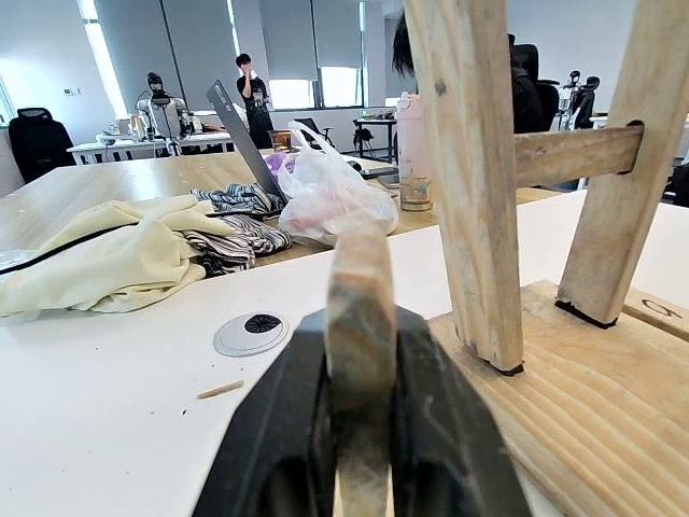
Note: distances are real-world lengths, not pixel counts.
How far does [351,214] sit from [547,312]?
0.245 meters

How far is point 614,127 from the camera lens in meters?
0.150

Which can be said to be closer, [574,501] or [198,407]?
[574,501]

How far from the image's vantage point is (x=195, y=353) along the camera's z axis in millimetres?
201

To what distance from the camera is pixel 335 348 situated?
62 millimetres

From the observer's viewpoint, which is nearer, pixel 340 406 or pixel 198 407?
pixel 340 406

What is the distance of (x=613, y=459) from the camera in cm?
12.4

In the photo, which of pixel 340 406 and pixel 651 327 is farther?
pixel 651 327

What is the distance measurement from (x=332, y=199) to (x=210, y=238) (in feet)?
0.487

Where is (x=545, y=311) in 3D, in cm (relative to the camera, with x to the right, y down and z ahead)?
(11.7, 1.8, 20.1)

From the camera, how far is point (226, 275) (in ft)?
0.887

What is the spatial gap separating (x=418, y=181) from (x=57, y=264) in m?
0.447

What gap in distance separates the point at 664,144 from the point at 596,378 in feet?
0.369

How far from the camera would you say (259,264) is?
322 mm

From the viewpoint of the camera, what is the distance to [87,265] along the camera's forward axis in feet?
0.860

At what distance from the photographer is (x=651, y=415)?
139mm

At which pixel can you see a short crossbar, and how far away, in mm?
[362,313], 59 mm

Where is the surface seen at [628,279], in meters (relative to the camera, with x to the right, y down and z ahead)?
(0.147, -0.002, 0.175)
